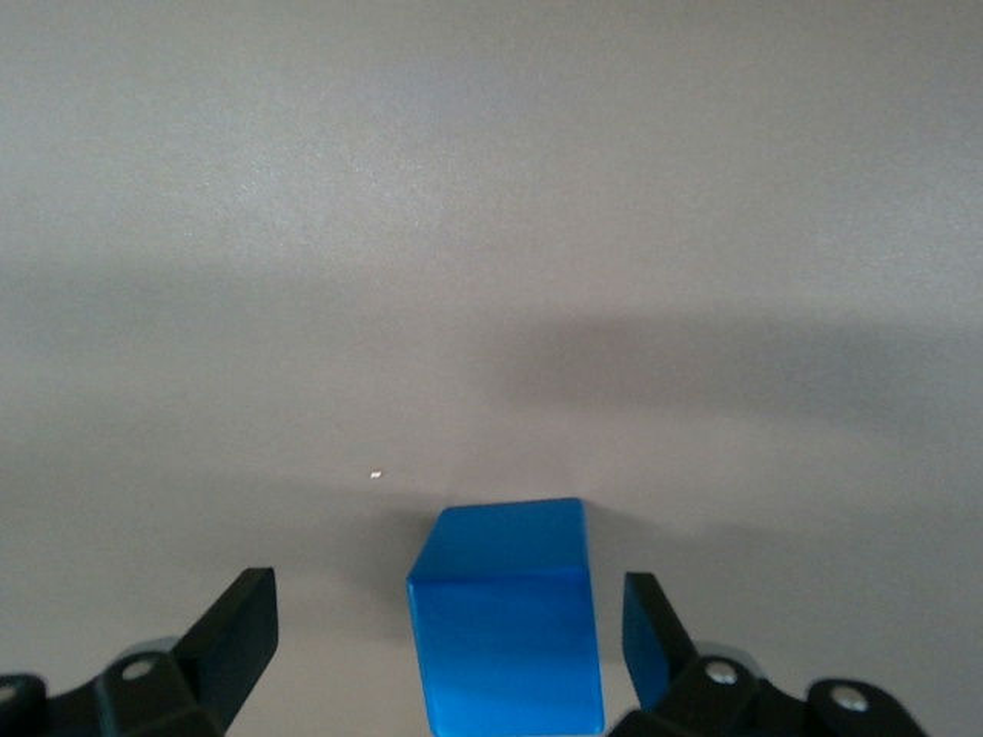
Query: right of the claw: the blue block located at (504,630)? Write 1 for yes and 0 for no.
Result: 1
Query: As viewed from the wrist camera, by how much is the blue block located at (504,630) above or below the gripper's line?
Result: down: 0.7 cm
